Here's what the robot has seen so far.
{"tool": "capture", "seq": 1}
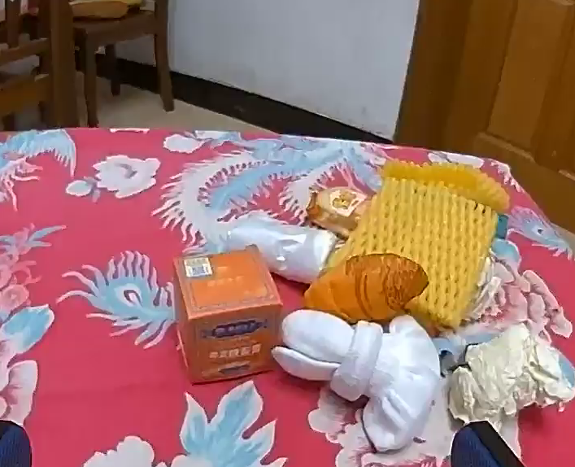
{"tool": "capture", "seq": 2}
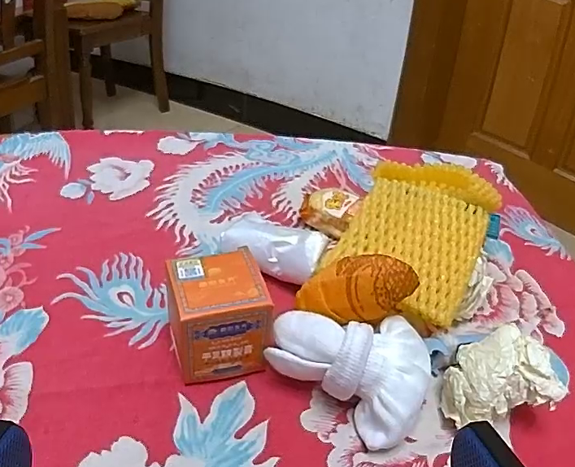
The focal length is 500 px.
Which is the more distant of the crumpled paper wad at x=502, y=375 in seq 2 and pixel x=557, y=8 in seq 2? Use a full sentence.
Between the crumpled paper wad at x=502, y=375 in seq 2 and pixel x=557, y=8 in seq 2, the one lying at greater depth is pixel x=557, y=8 in seq 2.
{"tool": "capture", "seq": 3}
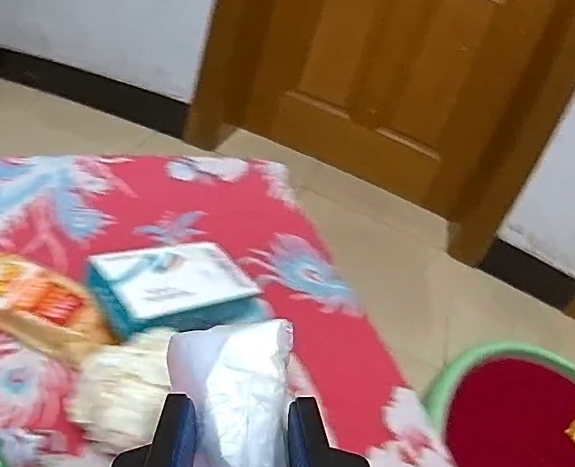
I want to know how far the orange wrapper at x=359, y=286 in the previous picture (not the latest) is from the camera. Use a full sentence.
The depth at the orange wrapper at x=359, y=286 in the previous picture (not the latest) is 241 mm.
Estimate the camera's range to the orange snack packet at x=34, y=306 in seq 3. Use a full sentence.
Along the camera's viewing axis, the orange snack packet at x=34, y=306 in seq 3 is 232 mm out.
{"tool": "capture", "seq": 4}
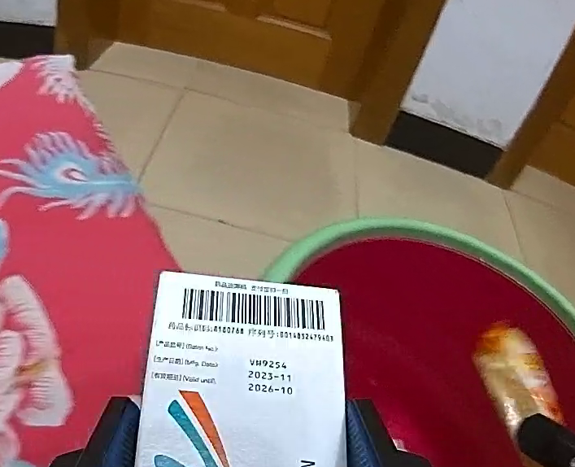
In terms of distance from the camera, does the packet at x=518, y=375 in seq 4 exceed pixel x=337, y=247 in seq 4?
Nope
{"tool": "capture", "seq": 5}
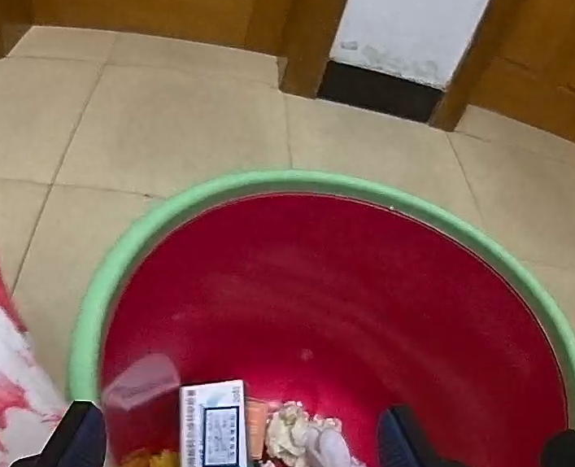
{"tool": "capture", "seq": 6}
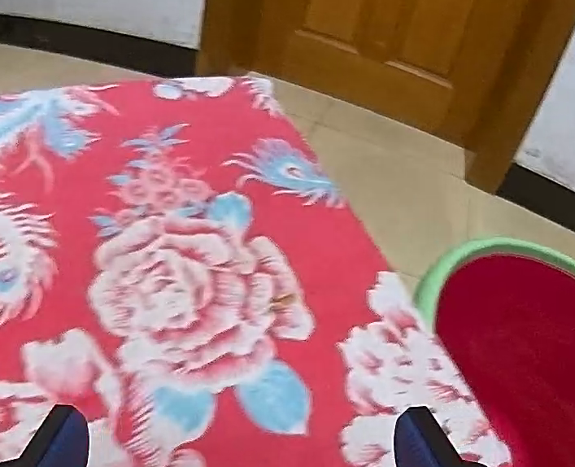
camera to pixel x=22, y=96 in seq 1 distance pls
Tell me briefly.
Pixel x=22, y=96 in seq 1 sits 1071 mm from the camera.
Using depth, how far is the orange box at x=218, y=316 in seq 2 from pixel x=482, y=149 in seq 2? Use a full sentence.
The vector from the orange box at x=218, y=316 in seq 2 to pixel x=482, y=149 in seq 2 has a length of 1643 mm.
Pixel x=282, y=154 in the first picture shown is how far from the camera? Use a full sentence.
Along the camera's viewing axis, pixel x=282, y=154 in the first picture shown is 480 mm out.
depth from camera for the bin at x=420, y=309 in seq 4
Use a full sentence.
The distance between the lens and the bin at x=420, y=309 in seq 4 is 374 mm.
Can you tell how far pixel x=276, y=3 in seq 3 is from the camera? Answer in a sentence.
The distance from the camera to pixel x=276, y=3 in seq 3 comes out to 1459 mm.
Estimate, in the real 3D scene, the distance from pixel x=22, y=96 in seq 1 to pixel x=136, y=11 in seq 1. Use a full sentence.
distance from pixel x=22, y=96 in seq 1 to pixel x=136, y=11 in seq 1 is roughly 847 mm
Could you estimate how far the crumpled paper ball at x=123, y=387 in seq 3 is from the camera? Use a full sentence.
The z-distance from the camera to the crumpled paper ball at x=123, y=387 in seq 3 is 188 mm.
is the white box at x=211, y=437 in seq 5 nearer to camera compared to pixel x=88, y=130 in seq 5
Yep
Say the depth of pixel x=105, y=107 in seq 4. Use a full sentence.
From the lens, pixel x=105, y=107 in seq 4 is about 1234 mm away.
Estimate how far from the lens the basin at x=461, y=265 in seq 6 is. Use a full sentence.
The distance between the lens and the basin at x=461, y=265 in seq 6 is 363 mm.
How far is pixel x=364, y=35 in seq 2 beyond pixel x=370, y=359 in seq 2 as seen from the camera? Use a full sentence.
Depth-wise, pixel x=364, y=35 in seq 2 exceeds pixel x=370, y=359 in seq 2 by 1303 mm.
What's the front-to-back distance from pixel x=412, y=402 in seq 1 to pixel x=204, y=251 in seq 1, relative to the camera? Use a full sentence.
How much farther pixel x=204, y=251 in seq 1 is than pixel x=412, y=402 in seq 1 from the camera: 121 mm.
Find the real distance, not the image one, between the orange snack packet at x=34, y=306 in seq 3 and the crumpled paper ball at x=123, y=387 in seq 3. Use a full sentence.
The estimated distance from the crumpled paper ball at x=123, y=387 in seq 3 to the orange snack packet at x=34, y=306 in seq 3 is 81 mm.
